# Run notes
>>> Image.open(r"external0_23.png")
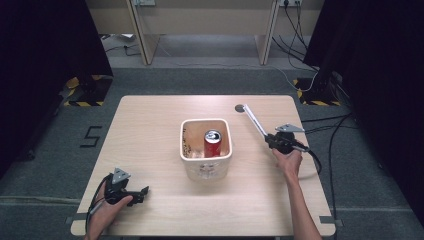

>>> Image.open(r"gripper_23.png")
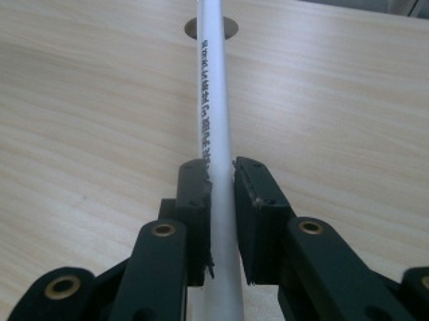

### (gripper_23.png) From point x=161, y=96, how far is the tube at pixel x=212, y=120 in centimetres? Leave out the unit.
9.5

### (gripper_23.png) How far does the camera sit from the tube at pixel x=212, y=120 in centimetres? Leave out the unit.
12.6

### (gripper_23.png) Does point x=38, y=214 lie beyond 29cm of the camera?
No.

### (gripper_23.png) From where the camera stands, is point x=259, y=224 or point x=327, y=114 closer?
point x=259, y=224

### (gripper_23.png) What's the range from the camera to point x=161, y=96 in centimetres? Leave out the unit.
20.8

